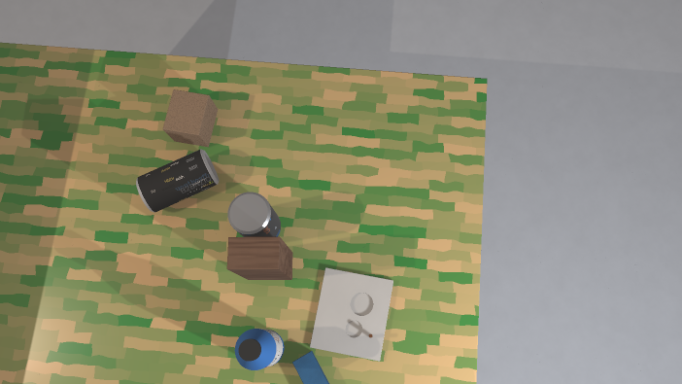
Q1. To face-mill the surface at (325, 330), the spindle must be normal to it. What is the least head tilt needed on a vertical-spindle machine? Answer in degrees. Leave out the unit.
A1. 0

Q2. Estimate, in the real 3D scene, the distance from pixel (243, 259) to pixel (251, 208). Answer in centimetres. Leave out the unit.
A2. 9.1

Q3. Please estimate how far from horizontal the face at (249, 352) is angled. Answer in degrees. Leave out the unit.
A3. 0

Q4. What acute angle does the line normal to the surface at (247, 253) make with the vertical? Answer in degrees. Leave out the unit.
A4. 0

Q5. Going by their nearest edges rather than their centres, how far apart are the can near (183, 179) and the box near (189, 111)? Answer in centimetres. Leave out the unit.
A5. 1.6

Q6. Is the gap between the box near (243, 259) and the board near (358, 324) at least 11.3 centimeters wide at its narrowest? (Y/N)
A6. N

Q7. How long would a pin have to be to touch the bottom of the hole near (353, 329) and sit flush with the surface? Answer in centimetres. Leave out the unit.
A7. 0.4

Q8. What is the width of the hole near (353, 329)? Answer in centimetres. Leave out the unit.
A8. 2.8

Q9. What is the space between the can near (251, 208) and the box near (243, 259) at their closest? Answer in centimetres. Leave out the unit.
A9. 1.1

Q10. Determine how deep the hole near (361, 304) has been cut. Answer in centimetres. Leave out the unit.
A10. 0.5

